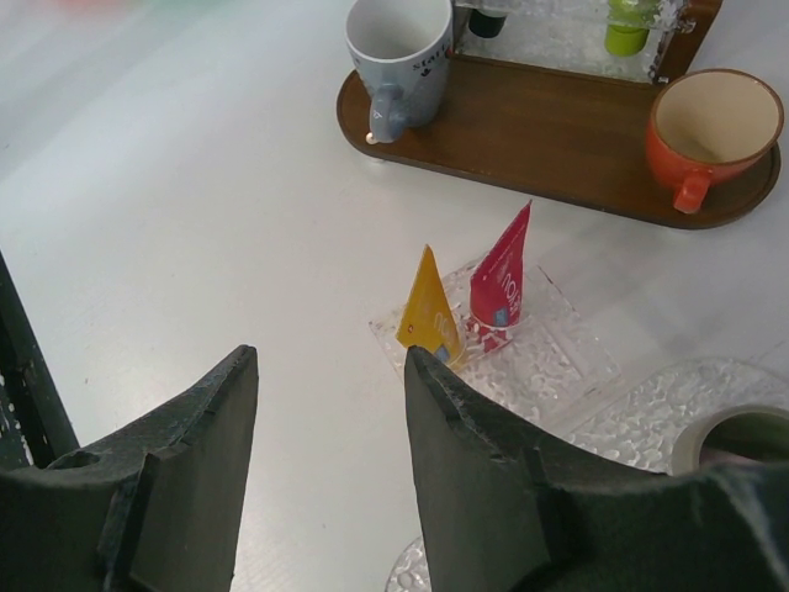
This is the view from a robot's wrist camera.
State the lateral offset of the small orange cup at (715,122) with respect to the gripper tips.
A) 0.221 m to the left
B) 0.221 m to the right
B) 0.221 m to the right
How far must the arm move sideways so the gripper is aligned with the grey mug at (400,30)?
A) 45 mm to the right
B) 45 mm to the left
A) 45 mm to the right
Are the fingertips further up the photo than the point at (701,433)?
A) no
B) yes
B) yes
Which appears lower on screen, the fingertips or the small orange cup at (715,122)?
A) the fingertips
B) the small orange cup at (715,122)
A) the fingertips
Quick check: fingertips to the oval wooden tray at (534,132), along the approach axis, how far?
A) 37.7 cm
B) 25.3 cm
B) 25.3 cm
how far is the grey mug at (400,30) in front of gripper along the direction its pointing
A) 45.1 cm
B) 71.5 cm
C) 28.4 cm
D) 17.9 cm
C) 28.4 cm
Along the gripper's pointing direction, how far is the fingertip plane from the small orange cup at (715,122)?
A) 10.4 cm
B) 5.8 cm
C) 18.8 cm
C) 18.8 cm
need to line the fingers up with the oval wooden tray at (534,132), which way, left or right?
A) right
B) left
A) right
